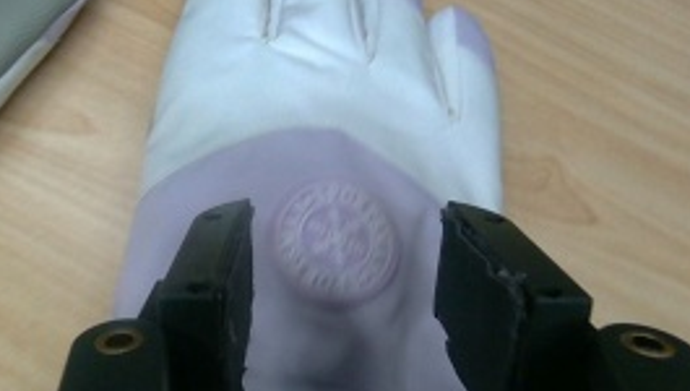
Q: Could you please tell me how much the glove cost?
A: Sorry, the photo can't show that.
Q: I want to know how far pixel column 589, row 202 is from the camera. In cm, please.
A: 20.9
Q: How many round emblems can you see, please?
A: There is one round emblem.
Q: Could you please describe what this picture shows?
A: A white and pale purple glove with a raised round emblem lies on a light wood-grain surface, with two black gripper jaws in the foreground.
